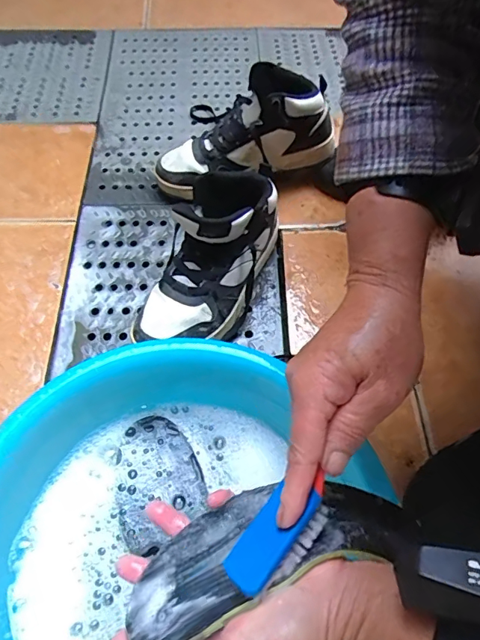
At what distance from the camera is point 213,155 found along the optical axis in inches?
24.21

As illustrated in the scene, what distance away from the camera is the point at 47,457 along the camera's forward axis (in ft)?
1.394

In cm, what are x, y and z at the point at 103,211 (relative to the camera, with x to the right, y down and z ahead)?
(-19.2, -15.2, 64.7)

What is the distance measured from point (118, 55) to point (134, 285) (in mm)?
411

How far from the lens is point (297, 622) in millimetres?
262

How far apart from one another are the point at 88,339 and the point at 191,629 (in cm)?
37.0

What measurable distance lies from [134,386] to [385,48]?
1.132 ft

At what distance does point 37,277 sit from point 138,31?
46.2 cm

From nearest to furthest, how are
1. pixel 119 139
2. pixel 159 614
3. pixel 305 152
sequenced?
1. pixel 159 614
2. pixel 305 152
3. pixel 119 139

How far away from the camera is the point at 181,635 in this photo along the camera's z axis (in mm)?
285

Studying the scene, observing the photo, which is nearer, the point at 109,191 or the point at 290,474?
the point at 290,474

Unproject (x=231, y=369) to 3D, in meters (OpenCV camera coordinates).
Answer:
(-0.008, 0.047, 0.437)

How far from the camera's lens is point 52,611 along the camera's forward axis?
1.288 ft

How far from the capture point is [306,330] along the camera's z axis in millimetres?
585

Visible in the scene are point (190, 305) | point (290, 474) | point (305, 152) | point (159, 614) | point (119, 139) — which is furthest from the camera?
point (119, 139)

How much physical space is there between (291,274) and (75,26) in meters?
0.555

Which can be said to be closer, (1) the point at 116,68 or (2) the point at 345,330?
(2) the point at 345,330

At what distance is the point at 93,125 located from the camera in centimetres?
71.3

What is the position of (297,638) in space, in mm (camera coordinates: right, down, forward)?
(32, 179, 258)

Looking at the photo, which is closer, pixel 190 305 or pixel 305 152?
pixel 190 305

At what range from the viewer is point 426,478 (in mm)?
472

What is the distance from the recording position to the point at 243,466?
0.455 metres

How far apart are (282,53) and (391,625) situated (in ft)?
2.819
